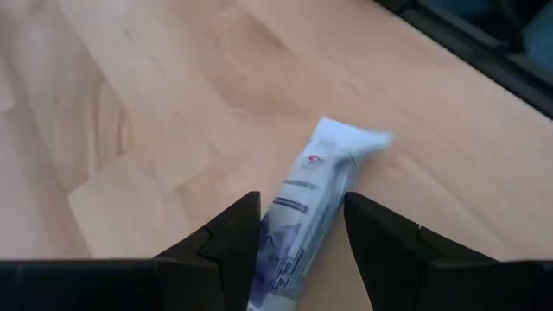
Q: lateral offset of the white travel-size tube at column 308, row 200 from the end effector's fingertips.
0.1 centimeters right
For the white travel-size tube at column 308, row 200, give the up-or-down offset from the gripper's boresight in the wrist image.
0.5 centimeters up
